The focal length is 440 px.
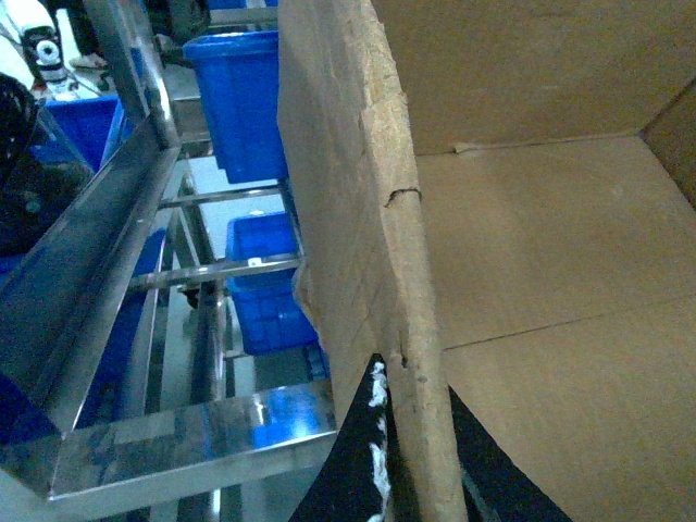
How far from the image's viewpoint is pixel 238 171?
59.3 cm

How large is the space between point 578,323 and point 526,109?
0.505ft

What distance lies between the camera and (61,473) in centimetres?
24.5

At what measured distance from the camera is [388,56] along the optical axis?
0.284 ft

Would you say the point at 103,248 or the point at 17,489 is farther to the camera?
the point at 103,248

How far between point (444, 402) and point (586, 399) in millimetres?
220

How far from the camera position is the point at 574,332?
10.64 inches

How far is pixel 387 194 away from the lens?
0.076 m

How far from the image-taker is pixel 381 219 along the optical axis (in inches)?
3.02

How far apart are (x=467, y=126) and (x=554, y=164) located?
8.2 cm

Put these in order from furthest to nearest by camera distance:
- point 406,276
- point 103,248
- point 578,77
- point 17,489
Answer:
point 103,248 > point 578,77 > point 17,489 > point 406,276

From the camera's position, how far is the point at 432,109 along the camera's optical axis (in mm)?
288

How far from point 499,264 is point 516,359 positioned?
0.214 ft

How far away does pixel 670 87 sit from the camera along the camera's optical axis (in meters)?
0.323

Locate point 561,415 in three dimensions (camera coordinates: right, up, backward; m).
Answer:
(0.113, -0.081, -0.242)

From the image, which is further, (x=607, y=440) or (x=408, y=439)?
(x=607, y=440)

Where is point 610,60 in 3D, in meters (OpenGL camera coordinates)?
(0.164, 0.138, -0.282)
